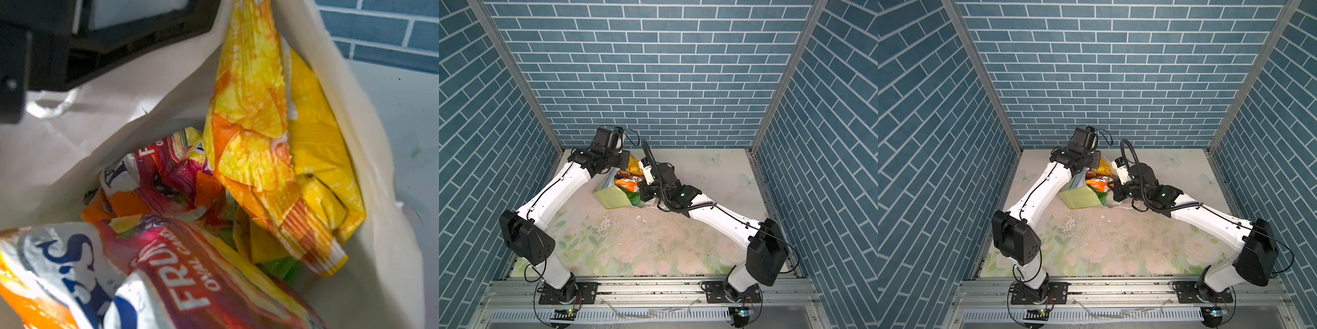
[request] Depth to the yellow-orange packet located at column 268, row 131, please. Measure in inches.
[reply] 5.6 in
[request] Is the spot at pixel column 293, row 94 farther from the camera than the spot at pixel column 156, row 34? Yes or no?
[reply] yes
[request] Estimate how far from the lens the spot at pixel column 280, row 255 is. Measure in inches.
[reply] 6.2 in
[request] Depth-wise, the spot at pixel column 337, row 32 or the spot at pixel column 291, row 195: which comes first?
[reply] the spot at pixel column 291, row 195
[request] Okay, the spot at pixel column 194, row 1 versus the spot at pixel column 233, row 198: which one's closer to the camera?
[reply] the spot at pixel column 194, row 1
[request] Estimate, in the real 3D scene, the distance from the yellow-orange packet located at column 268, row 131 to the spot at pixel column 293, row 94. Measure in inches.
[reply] 0.8 in
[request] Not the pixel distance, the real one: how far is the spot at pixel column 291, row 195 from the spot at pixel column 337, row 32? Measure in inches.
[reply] 17.6 in
